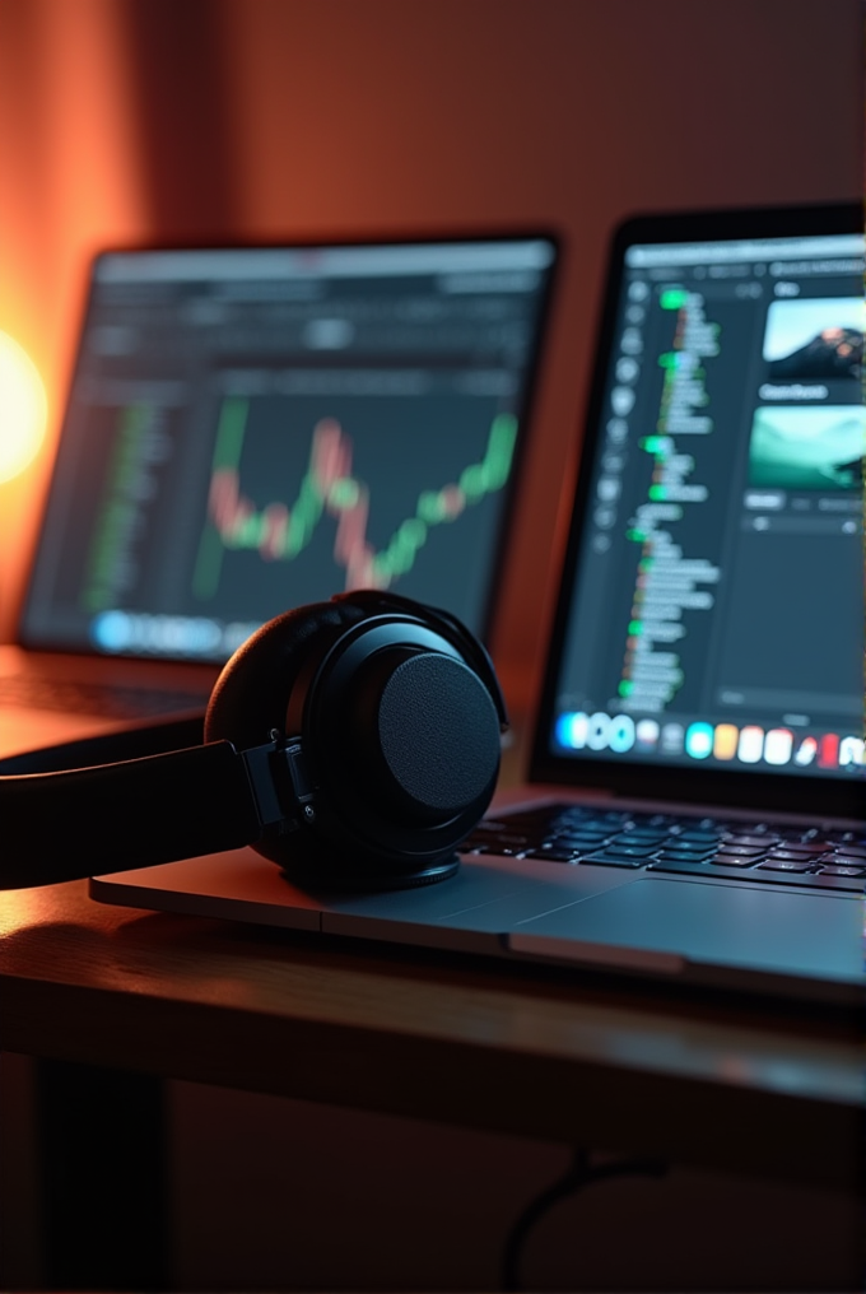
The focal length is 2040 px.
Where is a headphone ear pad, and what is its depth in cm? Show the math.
Position in the image: (269, 673)
Edges: (213, 740), (330, 601)
Size in the image = √((330 - 213)² + (740 - 601)²) = 182 px
True size ≈ 5.4 cm
Depth = focal length · true size / size in the image = 2040 · 5.4 / 182 = 60.5 cm
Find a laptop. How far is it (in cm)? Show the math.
Position in the image: (675, 652)
Edges: (571, 963), (823, 213)
Size in the image = √((823 - 571)² + (963 - 213)²) = 791 px
True size ≈ 29.8 cm
Depth = focal length · true size / size in the image = 2040 · 29.8 / 791 = 76.9 cm
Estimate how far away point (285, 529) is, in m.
1.09
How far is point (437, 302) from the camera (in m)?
1.09
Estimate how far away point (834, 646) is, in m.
0.76
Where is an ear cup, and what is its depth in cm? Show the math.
Position in the image: (368, 738)
Edges: (313, 605), (427, 883)
Size in the image = √((427 - 313)² + (883 - 605)²) = 300 px
True size ≈ 8.8 cm
Depth = focal length · true size / size in the image = 2040 · 8.8 / 300 = 59.8 cm
